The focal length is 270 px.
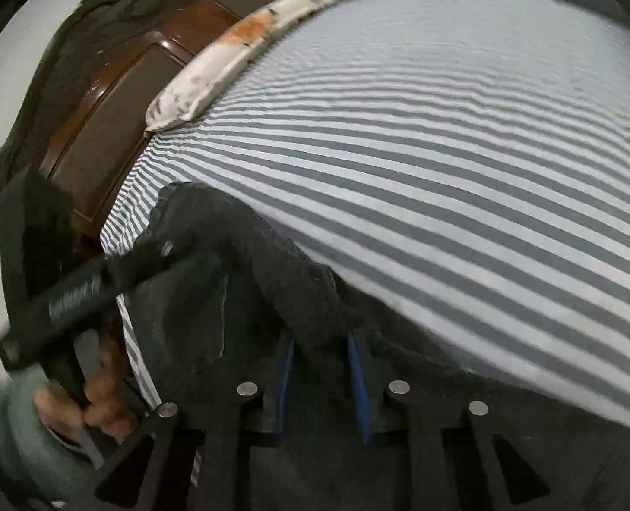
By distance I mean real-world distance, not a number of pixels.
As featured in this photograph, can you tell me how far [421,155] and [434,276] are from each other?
0.11 m

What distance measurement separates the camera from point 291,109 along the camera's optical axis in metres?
0.34

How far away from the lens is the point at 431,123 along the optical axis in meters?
0.21

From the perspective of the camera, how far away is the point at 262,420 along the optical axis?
0.224ft

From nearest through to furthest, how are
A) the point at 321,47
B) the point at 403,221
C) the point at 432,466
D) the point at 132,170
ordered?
the point at 432,466, the point at 403,221, the point at 321,47, the point at 132,170

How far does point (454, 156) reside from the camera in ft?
0.59

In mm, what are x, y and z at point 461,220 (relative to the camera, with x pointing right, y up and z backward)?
(99, 25, -158)

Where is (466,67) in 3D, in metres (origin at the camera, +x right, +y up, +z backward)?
(0.177, 0.227, -0.217)

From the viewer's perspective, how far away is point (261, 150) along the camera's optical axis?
32.0 centimetres

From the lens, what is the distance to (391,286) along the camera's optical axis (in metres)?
0.17

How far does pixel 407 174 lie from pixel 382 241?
6.2cm

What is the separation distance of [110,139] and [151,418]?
1102 millimetres

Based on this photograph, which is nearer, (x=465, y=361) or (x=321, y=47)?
(x=465, y=361)

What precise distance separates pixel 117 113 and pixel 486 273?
117.0cm

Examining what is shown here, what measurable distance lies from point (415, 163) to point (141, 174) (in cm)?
75.7

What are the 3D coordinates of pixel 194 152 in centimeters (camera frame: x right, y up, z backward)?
(-23.8, 20.6, -45.8)

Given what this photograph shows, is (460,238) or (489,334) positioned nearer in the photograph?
(489,334)

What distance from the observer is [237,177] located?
0.32 m

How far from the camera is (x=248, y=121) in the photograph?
388mm

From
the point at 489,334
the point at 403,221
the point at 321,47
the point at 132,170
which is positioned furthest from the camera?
the point at 132,170

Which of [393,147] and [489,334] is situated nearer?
[489,334]

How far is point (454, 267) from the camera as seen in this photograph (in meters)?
0.15

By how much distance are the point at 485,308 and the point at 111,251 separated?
0.73 m
